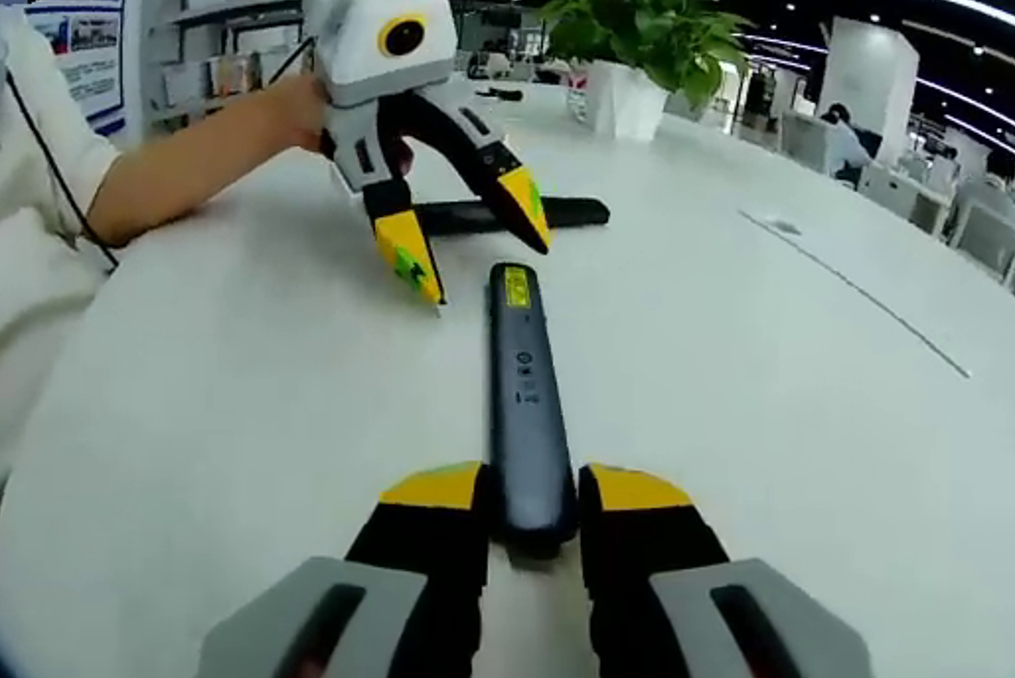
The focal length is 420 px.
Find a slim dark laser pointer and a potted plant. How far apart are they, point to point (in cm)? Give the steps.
Slim dark laser pointer: pixel (522, 390), depth ≈ 14.5 cm
Potted plant: pixel (648, 34), depth ≈ 50.6 cm
Offset across the image ≈ 43.4 cm
Depth offset = 50.6 - 14.5 = 36.1 cm
Distance = sqrt(offset across the image^2 + depth offset^2) = sqrt(43.4^2 + 36.1^2) = 56.5 cm
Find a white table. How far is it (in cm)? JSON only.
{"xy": [808, 390], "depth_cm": 16.8}
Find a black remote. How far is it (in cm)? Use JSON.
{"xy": [579, 212], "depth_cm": 30.4}
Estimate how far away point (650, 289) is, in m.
0.24
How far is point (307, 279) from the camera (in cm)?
21.2
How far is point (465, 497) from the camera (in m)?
0.09
